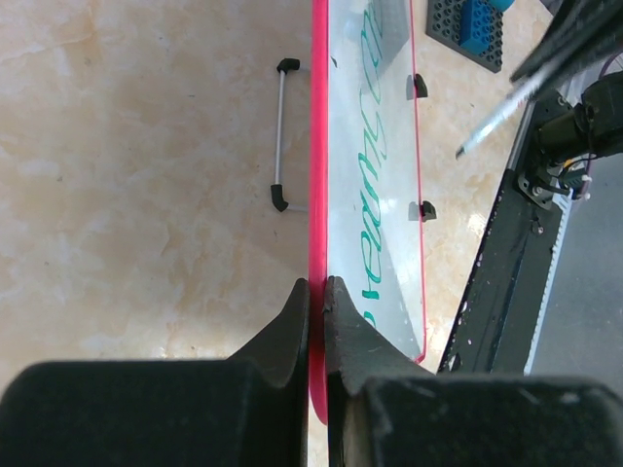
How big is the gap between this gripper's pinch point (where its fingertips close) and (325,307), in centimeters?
3.4

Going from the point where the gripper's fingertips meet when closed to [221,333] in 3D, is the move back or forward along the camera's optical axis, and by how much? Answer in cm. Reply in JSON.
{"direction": "forward", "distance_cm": 20.6}

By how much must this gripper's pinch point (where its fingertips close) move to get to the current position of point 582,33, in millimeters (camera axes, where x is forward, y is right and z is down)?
(71, 142, -127)

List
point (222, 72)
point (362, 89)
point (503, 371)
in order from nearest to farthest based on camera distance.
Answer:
1. point (362, 89)
2. point (222, 72)
3. point (503, 371)

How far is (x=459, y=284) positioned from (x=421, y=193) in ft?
0.38

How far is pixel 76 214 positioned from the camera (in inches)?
12.64

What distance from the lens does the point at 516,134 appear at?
581mm

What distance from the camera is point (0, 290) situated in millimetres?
292

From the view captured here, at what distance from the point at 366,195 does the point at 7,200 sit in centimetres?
26.3

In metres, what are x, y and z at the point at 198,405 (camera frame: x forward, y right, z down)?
(0.032, -0.009, 0.013)

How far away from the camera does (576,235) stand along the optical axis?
59.7 cm

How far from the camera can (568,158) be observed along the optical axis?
22.06 inches

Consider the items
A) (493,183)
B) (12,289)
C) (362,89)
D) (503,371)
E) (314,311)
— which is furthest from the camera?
(493,183)

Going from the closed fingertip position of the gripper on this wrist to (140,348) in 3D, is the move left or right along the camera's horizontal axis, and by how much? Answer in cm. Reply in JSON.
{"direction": "left", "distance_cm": 13.5}

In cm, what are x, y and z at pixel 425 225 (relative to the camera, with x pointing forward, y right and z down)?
(47.7, 13.0, -0.9)

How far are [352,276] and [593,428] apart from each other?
0.15 metres

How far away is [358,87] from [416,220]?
0.747 feet

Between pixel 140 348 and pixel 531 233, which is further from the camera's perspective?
pixel 531 233

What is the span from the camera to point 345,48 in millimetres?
187

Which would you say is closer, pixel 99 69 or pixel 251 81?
pixel 99 69

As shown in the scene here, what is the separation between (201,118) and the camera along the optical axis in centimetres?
37.8

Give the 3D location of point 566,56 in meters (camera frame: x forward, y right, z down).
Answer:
(0.231, 0.143, -0.099)

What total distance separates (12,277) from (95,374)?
1.071ft

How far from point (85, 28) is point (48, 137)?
100mm

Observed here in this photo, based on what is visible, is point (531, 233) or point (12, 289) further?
point (531, 233)

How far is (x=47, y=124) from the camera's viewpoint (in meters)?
0.32

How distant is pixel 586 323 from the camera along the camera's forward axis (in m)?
0.57
